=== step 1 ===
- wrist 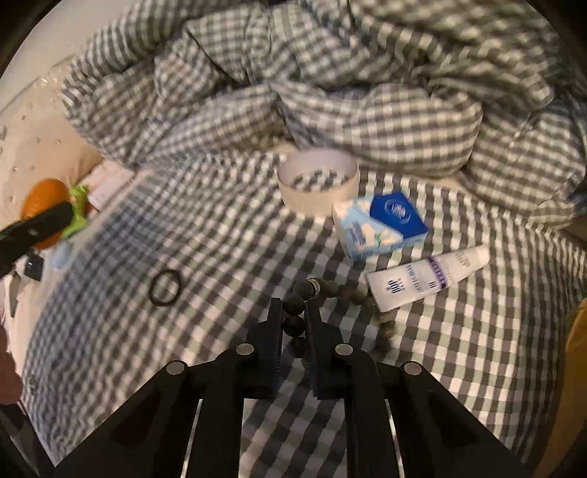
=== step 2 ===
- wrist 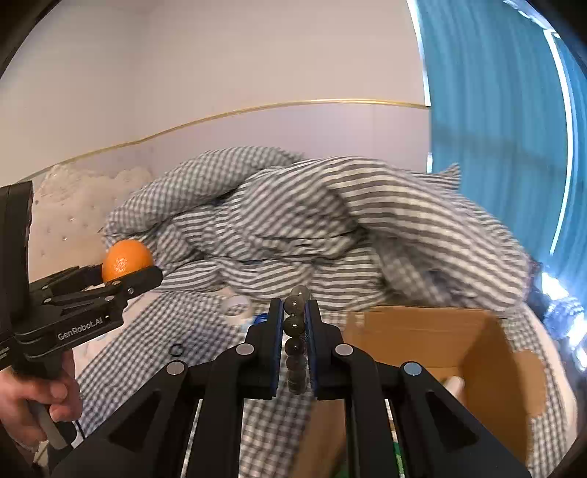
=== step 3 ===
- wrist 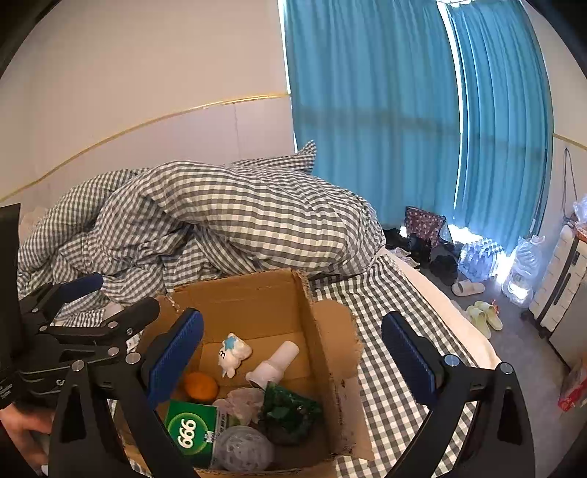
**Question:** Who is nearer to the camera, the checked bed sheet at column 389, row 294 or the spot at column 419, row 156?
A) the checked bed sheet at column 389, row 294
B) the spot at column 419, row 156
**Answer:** A) the checked bed sheet at column 389, row 294

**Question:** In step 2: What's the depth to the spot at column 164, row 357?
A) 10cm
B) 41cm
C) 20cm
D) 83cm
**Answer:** B) 41cm

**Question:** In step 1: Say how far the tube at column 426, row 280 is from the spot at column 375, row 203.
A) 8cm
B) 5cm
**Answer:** A) 8cm

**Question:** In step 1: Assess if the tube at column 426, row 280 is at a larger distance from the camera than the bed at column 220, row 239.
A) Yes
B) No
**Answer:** B) No

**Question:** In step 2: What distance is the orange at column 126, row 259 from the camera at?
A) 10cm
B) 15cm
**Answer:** B) 15cm

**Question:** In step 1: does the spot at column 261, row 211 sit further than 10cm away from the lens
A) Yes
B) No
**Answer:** A) Yes

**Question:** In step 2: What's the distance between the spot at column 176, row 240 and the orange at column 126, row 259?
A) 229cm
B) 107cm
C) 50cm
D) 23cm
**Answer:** C) 50cm

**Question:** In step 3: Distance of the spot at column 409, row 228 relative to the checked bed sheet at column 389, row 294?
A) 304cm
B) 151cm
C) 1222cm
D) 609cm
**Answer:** B) 151cm

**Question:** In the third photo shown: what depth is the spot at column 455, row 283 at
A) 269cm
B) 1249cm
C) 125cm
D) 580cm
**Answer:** C) 125cm

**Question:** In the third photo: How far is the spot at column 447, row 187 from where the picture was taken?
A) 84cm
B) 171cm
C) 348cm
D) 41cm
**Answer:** B) 171cm

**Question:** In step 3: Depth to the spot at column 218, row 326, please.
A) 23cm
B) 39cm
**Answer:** B) 39cm

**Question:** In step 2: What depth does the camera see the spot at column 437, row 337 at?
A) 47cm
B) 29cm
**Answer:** B) 29cm

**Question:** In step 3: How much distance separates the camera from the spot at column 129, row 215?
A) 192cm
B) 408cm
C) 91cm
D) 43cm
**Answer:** D) 43cm

